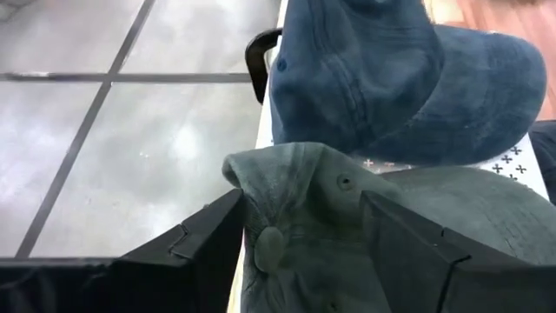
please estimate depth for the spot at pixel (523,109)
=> 8.0 inches
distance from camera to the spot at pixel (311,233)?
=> 4.9 inches
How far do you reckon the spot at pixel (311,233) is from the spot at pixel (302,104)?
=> 3.5 inches
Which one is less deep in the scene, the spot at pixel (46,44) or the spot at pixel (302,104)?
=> The spot at pixel (302,104)
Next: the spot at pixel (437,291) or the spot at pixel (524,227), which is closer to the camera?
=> The spot at pixel (437,291)
